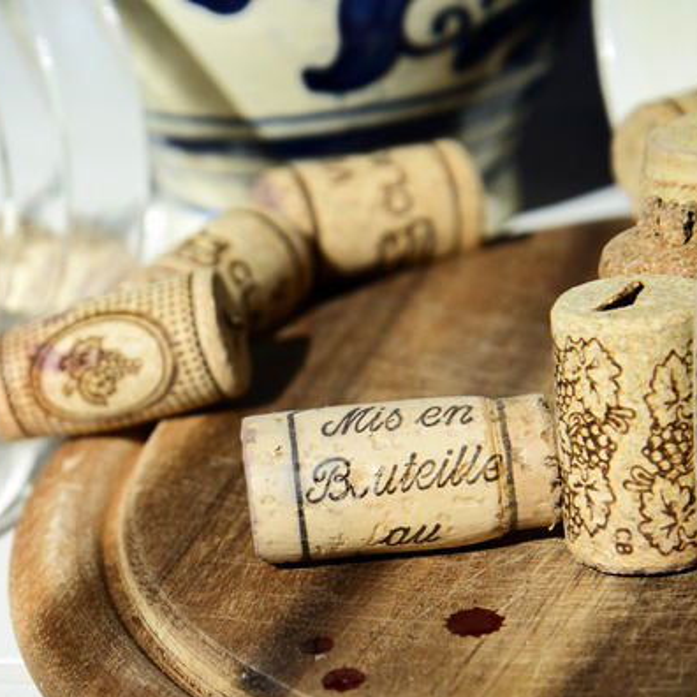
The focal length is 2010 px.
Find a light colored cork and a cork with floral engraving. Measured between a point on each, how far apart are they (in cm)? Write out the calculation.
Light colored cork: pixel (396, 476), depth: about 29.0 cm
Cork with floral engraving: pixel (625, 421), depth: about 27.4 cm
Difference across the image: about 3.0 cm
Depth difference = 29.0 - 27.4 = 1.6 cm
Distance = sqrt(difference across the image^2 + depth difference^2) = sqrt(3.0^2 + 1.6^2) = 3.4 cm
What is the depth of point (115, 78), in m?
0.39
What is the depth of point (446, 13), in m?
0.38
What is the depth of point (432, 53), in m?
0.39
